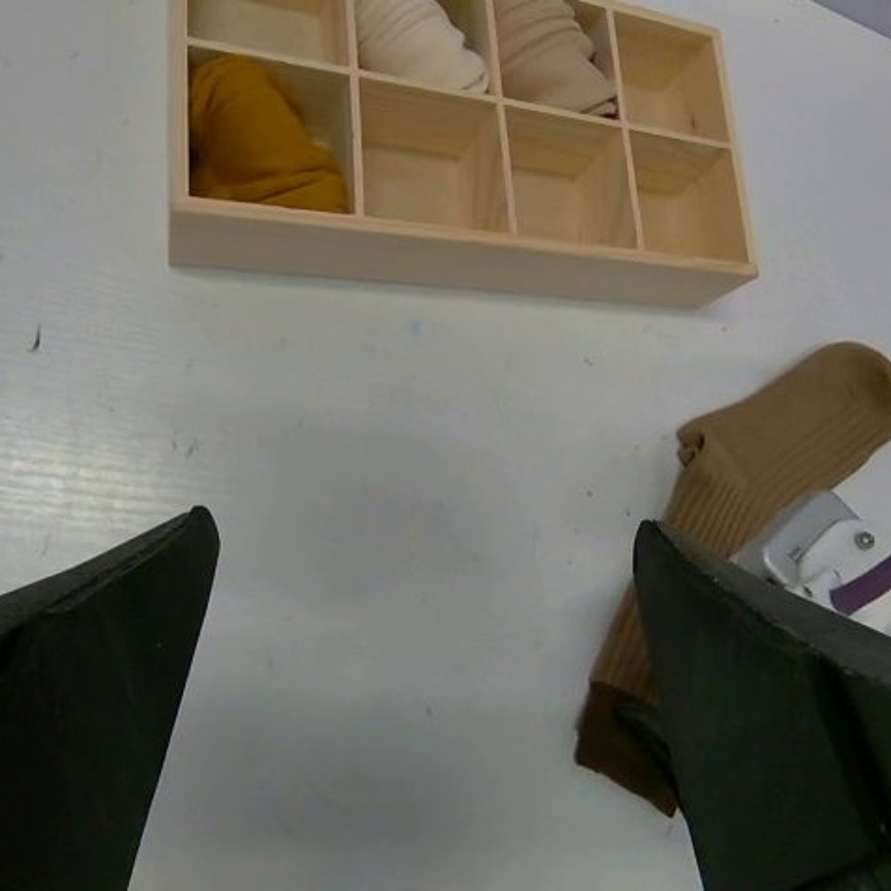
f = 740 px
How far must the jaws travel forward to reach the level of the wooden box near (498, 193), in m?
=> About 0.250m along the axis.
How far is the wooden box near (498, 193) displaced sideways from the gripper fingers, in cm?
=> Best guess: 2.6cm to the right.
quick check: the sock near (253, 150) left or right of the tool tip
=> Left, no doubt.
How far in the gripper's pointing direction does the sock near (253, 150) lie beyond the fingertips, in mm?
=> Approximately 216mm.
